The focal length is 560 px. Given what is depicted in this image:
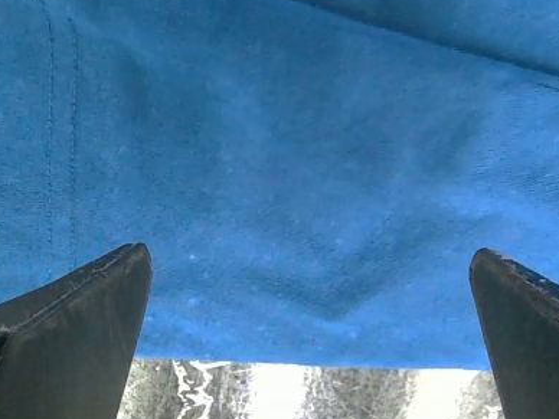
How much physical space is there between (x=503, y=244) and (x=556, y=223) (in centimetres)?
2.0

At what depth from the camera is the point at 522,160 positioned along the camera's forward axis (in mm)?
176

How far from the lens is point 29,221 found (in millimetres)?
181

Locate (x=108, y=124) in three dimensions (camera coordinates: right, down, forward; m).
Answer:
(-0.050, -0.025, 0.167)

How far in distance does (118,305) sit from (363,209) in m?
0.086

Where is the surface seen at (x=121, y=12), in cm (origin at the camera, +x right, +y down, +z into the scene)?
(-4.1, -5.1, 14.7)

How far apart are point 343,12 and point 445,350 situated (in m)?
0.131

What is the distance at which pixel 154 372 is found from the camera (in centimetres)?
21.7

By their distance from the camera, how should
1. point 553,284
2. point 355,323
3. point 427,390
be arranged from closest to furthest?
point 553,284, point 355,323, point 427,390

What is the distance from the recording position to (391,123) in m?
0.170

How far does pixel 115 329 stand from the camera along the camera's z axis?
0.129 m

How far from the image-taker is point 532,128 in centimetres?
16.9

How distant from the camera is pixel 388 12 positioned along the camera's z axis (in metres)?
0.155

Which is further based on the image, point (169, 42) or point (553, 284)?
point (169, 42)

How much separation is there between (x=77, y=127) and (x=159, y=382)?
4.15 inches

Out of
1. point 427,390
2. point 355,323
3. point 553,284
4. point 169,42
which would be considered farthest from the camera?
point 427,390

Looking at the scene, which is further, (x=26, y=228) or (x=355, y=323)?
(x=355, y=323)

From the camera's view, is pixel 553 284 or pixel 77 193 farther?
pixel 77 193

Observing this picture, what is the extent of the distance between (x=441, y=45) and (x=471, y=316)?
10.2 cm

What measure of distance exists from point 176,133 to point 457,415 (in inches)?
6.66

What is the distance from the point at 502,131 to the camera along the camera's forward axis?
0.557ft

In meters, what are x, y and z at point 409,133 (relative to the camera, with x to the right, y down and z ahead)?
(0.040, -0.024, 0.171)

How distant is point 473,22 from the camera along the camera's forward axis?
15.7 cm
